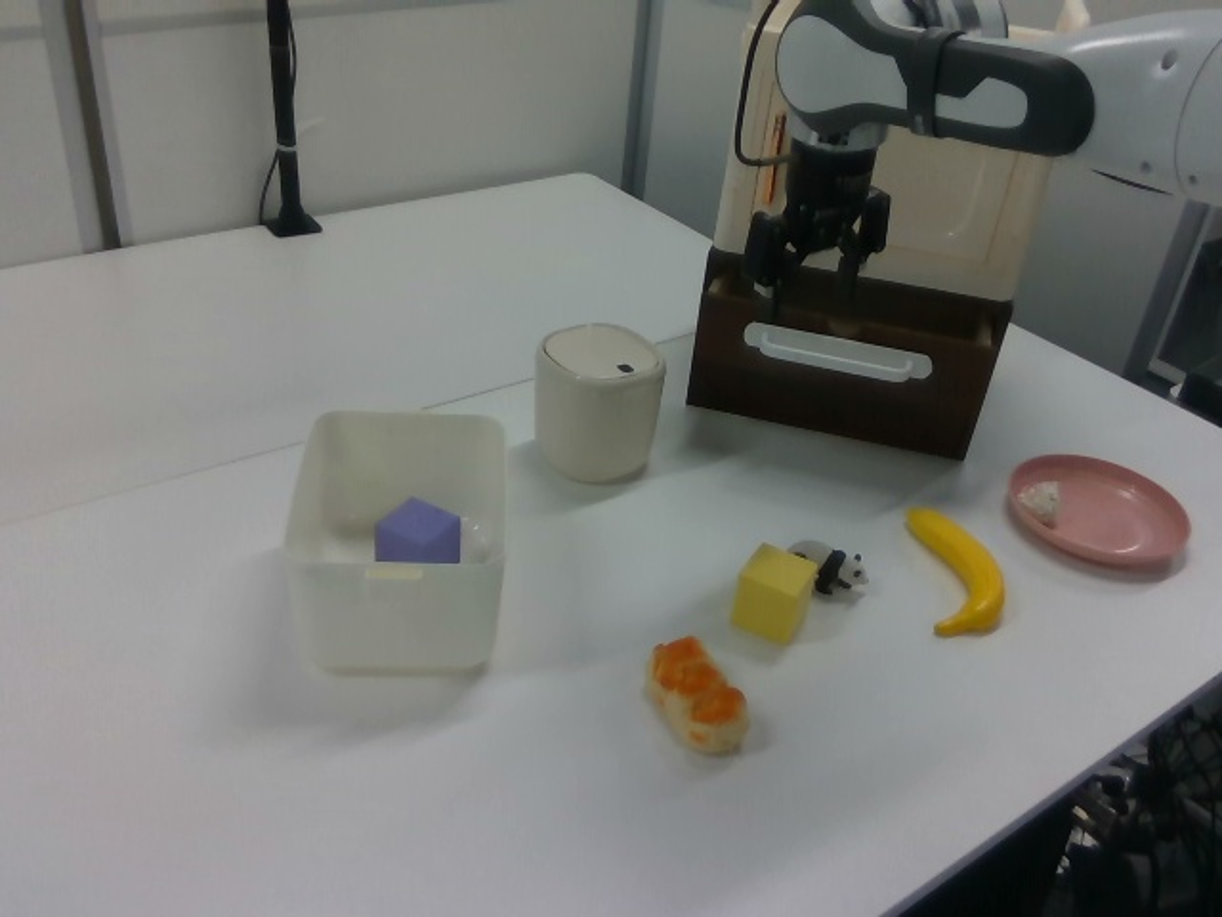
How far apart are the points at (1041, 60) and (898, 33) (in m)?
0.111
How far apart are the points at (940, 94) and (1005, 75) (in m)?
0.047
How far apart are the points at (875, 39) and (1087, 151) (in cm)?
16.5
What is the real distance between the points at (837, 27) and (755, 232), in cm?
25.0
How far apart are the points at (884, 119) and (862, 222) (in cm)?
30.5
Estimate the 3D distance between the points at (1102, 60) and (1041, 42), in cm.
4.3
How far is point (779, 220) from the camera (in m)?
1.028
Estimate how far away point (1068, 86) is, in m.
0.695
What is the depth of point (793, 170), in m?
1.018
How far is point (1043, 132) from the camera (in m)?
0.716
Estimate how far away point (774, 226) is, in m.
1.017
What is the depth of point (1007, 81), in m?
0.720
